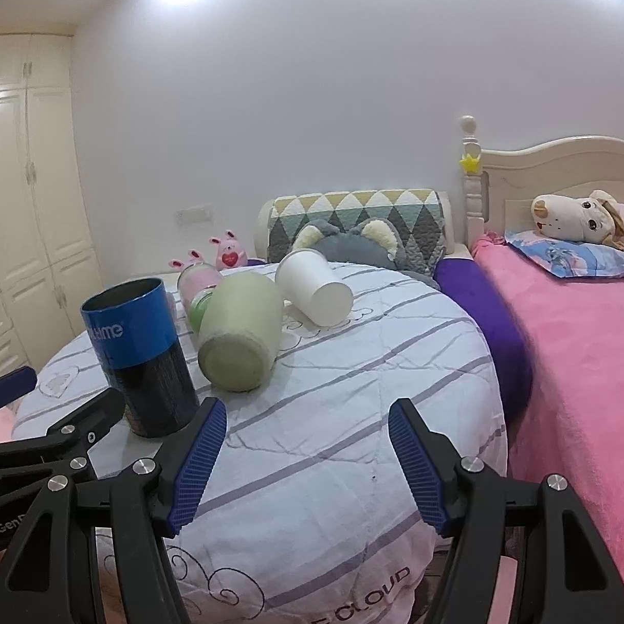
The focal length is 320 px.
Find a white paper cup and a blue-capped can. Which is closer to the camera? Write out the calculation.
White paper cup: at (307, 281), depth ≈ 33.8 cm
Blue-capped can: at (130, 323), depth ≈ 17.7 cm
Comparison: 17.7 < 33.8
Closer: blue-capped can
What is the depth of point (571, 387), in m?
0.381
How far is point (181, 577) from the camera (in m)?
0.118
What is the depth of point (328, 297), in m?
0.328
